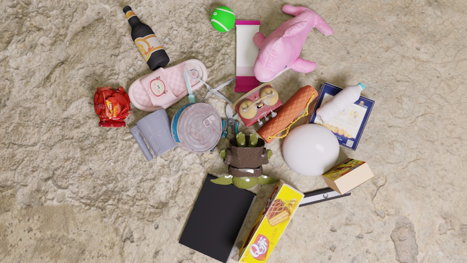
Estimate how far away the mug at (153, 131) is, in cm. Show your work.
Endpoints: (144, 116), (164, 152)
Actual size ≈ 11.1 cm
Size in pixels = √((164 − 144)² + (152 − 116)²) = 41 px
Focal length ≈ 330 px
Depth = focal length × actual size ÷ size in pixels = 330 × 11.1 ÷ 41 = 89.3 cm
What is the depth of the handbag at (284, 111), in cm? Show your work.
Endpoints: (264, 140), (315, 89)
Actual size ≈ 18.7 cm
Size in pixels = √((315 − 264)² + (140 − 89)²) = 72 px
Depth = focal length × actual size ÷ size in pixels = 330 × 18.7 ÷ 72 = 85.7 cm
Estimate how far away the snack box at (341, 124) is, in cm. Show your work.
Endpoints: (312, 106), (364, 127)
Actual size ≈ 15.1 cm
Size in pixels = √((364 − 312)² + (127 − 106)²) = 56 px
Depth = focal length × actual size ÷ size in pixels = 330 × 15.1 ÷ 56 = 89.0 cm
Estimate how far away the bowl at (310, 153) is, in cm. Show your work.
Endpoints: (281, 149), (339, 149)
Actual size ≈ 15.1 cm
Size in pixels = 339 − 281 = 58 px
Depth = focal length × actual size ÷ size in pixels = 330 × 15.1 ÷ 58 = 85.9 cm
